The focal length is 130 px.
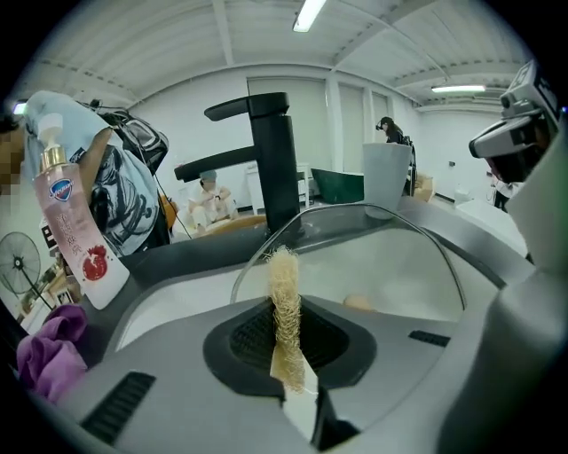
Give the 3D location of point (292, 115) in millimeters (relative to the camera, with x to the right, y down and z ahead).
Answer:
(158, -2211, 2148)

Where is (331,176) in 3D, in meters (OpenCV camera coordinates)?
(0.805, -0.904, 2.127)

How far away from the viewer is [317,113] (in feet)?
7.23

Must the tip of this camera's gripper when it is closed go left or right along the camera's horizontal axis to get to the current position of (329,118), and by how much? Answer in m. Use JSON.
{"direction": "right", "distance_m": 0.938}

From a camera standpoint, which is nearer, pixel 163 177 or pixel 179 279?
pixel 179 279

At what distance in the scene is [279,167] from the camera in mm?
151

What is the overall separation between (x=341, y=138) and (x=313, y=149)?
2.137ft

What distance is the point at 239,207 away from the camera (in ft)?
8.69

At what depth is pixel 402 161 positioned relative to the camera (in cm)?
14.6

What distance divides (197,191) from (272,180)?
1.85m

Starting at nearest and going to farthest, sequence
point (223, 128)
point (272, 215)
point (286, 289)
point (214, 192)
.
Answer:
point (286, 289) → point (272, 215) → point (214, 192) → point (223, 128)

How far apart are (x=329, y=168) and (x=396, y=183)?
10.043 ft

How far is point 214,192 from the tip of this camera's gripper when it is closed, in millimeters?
1874

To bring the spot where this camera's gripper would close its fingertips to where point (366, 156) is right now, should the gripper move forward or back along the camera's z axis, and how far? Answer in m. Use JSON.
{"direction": "forward", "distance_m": 0.075}

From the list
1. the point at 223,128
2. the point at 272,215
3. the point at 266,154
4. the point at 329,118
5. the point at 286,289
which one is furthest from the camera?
the point at 329,118

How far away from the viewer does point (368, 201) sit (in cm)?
22.1

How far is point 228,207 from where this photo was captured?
1.76 m

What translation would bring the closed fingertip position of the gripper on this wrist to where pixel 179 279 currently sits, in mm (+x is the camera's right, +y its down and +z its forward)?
(-152, 17, 41)

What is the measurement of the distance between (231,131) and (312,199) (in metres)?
2.07

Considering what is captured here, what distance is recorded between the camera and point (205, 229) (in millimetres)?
1556

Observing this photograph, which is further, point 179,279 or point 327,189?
point 327,189

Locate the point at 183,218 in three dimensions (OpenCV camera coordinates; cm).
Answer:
(-151.2, -15.3, 172.4)

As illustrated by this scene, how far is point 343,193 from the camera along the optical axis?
2.32 metres

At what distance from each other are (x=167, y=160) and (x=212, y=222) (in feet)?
5.55

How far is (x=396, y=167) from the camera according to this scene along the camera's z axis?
0.15 metres

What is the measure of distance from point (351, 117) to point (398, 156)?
3.47m
